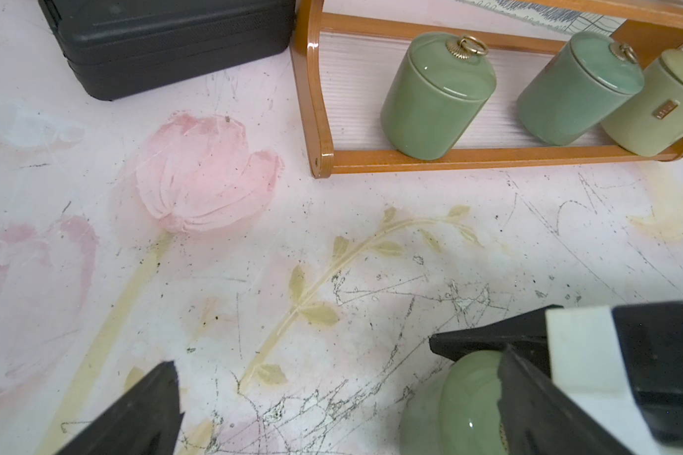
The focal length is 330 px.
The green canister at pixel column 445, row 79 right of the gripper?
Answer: yes
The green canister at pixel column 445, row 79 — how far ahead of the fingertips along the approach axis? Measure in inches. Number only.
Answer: 7.5
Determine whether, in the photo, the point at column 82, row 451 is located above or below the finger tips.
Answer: below
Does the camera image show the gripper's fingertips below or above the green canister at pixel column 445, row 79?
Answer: below
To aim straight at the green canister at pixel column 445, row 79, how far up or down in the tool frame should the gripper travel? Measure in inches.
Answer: 1.8 up
